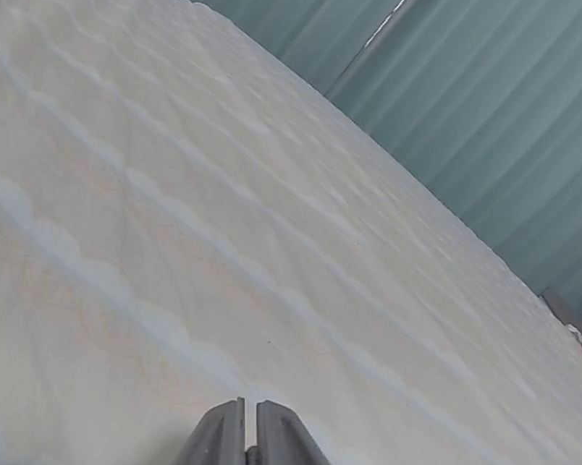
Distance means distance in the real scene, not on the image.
line length the spot at pixel (x=396, y=247) to the spot at pixel (x=488, y=104) ... 112.0 cm
the spot at pixel (x=488, y=104) camera depth ... 125.2 cm
lens-to-spot at pixel (x=22, y=447) distance ... 8.0 cm
closest to lens, the spot at pixel (x=396, y=247) or the spot at pixel (x=554, y=194) ... The spot at pixel (x=396, y=247)
